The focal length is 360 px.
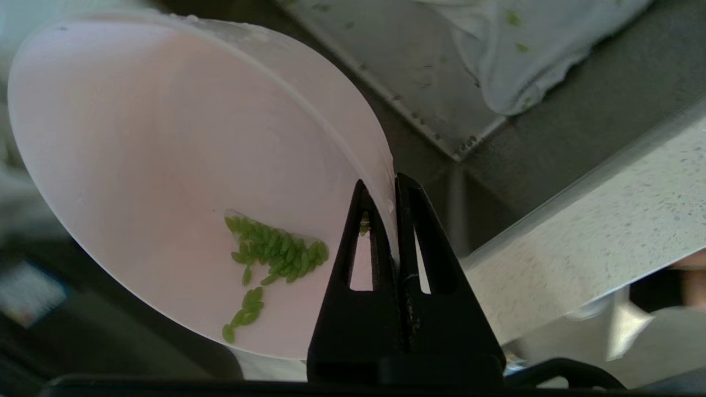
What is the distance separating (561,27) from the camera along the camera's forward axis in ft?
1.298

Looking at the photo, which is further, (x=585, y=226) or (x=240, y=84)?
(x=585, y=226)

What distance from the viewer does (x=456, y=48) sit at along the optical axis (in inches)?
17.56

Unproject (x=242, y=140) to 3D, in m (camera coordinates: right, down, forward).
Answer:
(-0.053, -0.028, 0.169)

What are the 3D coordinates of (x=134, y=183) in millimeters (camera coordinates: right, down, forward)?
(-107, -8, 174)

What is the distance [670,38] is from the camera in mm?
348

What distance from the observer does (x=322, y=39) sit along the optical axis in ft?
1.646

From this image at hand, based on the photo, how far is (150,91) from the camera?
6.17 inches

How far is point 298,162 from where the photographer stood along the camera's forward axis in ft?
0.550

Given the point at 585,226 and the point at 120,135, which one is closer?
the point at 120,135

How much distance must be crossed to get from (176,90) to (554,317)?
35.2 cm

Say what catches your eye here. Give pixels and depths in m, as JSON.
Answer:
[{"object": "tilted bowl", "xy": [165, 165], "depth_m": 0.181}]

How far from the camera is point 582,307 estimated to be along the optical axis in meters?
0.315

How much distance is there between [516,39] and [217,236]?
403 mm

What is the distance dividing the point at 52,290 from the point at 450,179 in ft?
1.556

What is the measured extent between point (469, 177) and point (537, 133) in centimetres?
9.6

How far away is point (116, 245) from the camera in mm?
169

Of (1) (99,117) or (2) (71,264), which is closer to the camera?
(1) (99,117)
